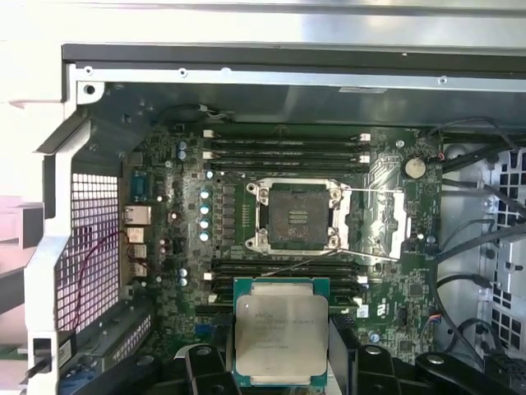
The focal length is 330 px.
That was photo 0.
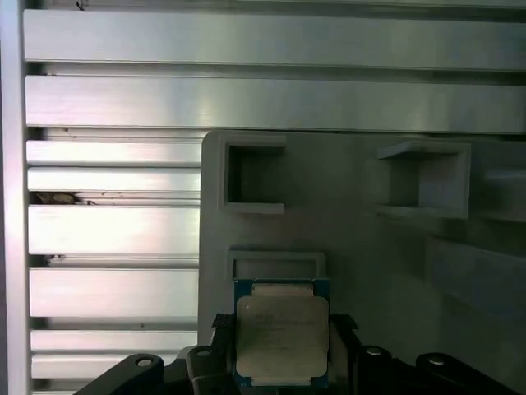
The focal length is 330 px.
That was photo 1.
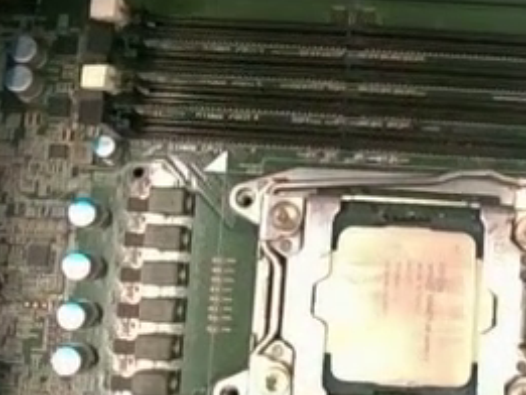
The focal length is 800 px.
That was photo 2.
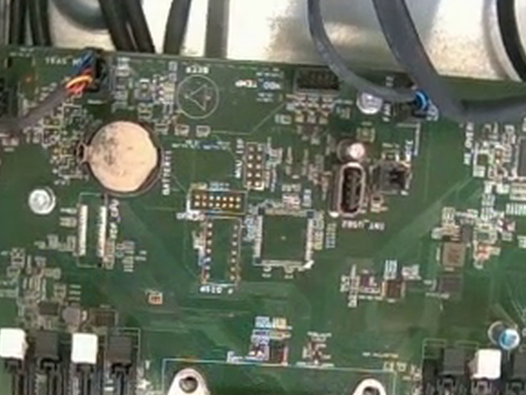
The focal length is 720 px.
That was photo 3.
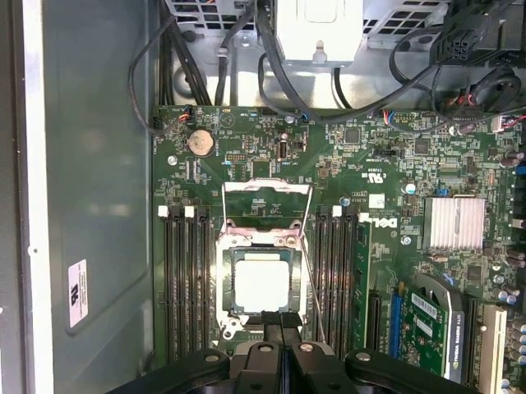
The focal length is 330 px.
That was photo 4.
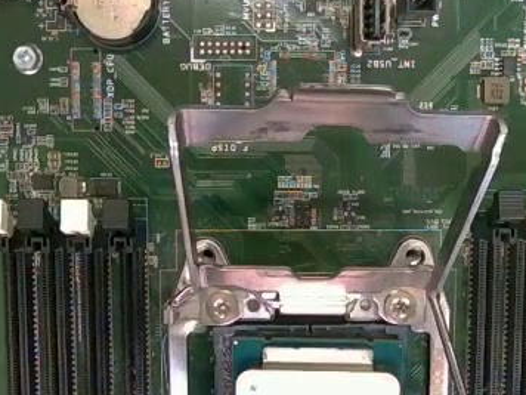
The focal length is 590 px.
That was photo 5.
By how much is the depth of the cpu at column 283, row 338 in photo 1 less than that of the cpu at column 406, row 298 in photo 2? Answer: 3.0 in
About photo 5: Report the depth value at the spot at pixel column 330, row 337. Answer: 6.1 in
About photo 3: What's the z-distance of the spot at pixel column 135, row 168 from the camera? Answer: 8.3 in
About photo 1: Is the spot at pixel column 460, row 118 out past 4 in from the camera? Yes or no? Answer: yes
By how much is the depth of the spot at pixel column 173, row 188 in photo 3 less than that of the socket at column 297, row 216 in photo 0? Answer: 4.2 in
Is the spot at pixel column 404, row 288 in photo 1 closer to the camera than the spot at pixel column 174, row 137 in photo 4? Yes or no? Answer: yes
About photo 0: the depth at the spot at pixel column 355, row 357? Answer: 4.2 in
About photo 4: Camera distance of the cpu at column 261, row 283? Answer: 10.6 in
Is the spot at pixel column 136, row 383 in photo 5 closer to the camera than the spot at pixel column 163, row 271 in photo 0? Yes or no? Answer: yes
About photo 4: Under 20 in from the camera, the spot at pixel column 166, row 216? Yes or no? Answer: yes
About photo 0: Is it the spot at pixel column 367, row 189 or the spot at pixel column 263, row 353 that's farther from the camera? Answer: the spot at pixel column 367, row 189
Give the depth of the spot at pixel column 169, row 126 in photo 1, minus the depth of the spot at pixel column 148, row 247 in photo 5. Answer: 1.6 in
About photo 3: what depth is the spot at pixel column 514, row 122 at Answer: 8.8 in
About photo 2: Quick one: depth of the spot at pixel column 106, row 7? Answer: 9.1 in
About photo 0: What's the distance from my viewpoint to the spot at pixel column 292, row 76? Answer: 6.8 in
